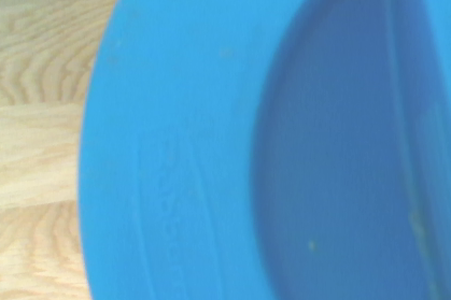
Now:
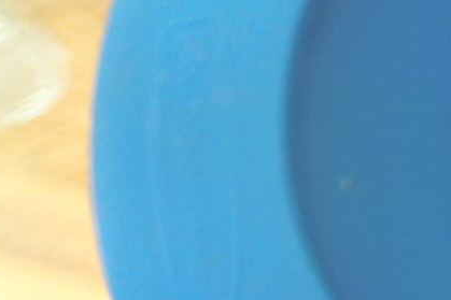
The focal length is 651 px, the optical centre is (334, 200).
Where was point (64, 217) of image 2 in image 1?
out of view
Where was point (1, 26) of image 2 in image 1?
out of view
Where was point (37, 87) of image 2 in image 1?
out of view
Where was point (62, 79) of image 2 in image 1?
out of view
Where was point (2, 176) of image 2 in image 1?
out of view
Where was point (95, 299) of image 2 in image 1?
out of view
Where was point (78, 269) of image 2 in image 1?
out of view
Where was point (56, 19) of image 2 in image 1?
out of view
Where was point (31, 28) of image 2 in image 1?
out of view
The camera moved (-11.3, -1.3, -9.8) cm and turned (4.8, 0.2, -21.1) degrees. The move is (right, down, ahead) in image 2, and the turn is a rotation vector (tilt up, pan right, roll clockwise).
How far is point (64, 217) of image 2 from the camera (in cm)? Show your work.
Same point in image 1: out of view, so can't triangulate
Depth by eye ≈ 41.6 cm
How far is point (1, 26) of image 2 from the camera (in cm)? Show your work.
Same point in image 1: out of view, so can't triangulate
Depth by eye ≈ 42.4 cm
